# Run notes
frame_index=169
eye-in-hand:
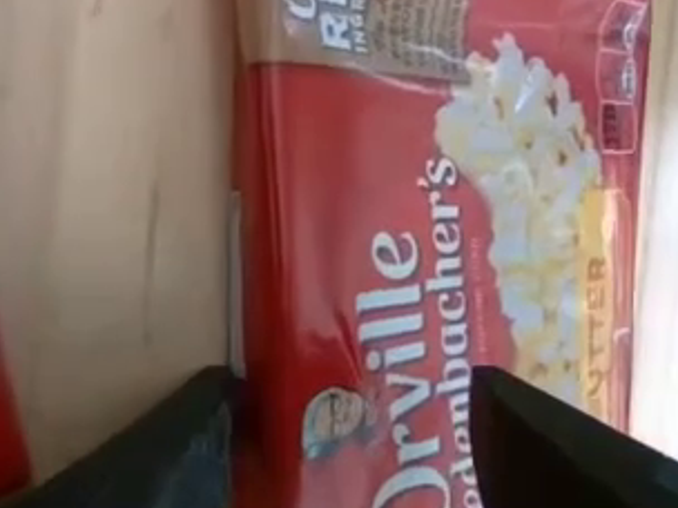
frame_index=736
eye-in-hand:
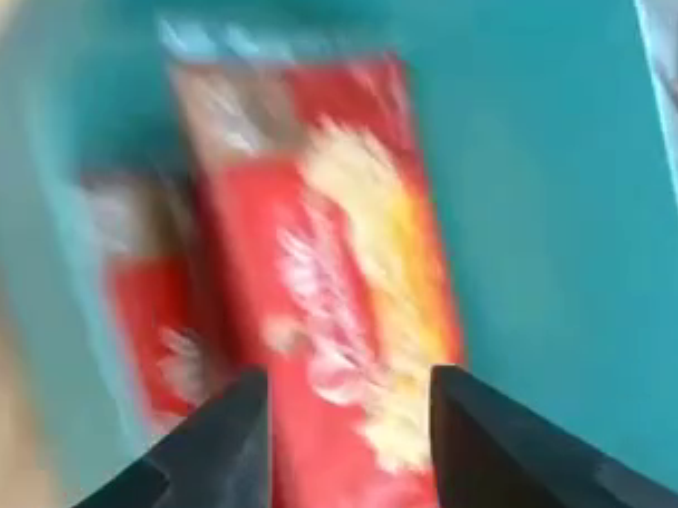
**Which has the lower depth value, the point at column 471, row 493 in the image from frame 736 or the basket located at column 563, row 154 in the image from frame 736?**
The point at column 471, row 493 in the image from frame 736.

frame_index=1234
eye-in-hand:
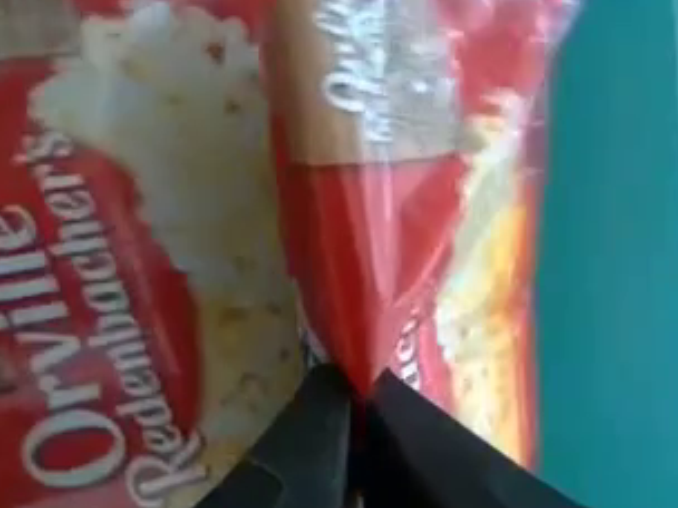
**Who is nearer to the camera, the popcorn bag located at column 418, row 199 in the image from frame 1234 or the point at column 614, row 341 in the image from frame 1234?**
The popcorn bag located at column 418, row 199 in the image from frame 1234.

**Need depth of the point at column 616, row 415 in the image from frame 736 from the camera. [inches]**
About 9.5 inches.

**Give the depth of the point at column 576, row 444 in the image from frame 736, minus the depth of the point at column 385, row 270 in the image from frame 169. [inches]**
-1.0 inches.

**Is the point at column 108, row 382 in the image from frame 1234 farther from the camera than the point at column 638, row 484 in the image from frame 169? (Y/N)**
Y.

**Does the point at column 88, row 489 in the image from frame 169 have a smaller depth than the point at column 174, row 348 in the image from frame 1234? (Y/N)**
Y.

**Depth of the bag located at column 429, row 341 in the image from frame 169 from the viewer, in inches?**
About 4.4 inches.

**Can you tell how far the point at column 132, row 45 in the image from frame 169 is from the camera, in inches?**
About 3.7 inches.

